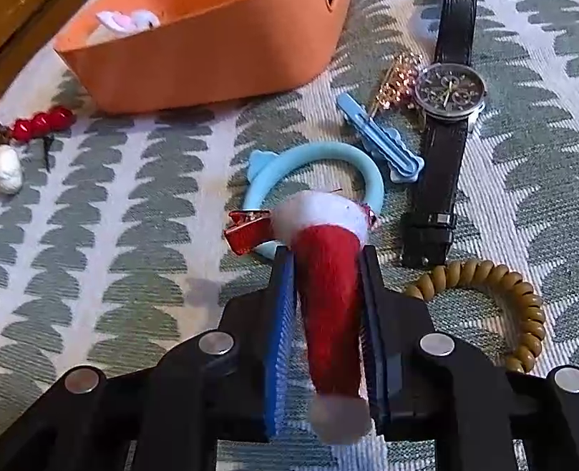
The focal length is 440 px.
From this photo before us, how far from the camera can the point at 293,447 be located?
0.475 ft

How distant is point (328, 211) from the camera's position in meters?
0.120

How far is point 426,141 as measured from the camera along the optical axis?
19.0 centimetres

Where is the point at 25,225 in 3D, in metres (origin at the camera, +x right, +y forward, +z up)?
(-0.175, 0.257, -0.001)

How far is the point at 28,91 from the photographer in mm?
373

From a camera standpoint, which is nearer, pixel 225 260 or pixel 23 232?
pixel 225 260

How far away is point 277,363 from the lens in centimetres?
8.0

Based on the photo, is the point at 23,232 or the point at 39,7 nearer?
the point at 23,232

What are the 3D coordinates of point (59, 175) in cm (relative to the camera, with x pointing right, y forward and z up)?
(-16.1, 27.9, 3.5)

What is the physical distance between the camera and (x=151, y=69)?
239 mm

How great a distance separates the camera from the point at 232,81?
24.0cm

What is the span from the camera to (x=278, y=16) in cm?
20.0

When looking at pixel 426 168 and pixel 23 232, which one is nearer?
pixel 426 168

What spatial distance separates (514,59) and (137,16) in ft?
0.909

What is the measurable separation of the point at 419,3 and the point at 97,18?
235 millimetres

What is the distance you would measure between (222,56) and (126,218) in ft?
0.341

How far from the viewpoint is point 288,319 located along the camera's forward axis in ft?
0.311

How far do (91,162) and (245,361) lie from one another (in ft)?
0.806

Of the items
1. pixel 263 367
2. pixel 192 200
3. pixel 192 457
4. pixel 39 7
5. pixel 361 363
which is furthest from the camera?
pixel 39 7

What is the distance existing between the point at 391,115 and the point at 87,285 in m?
0.178

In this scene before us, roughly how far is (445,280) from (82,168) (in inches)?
9.42

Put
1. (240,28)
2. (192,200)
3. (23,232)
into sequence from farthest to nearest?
1. (23,232)
2. (192,200)
3. (240,28)

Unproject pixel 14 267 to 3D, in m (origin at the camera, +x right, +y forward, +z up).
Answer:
(-0.169, 0.237, -0.027)
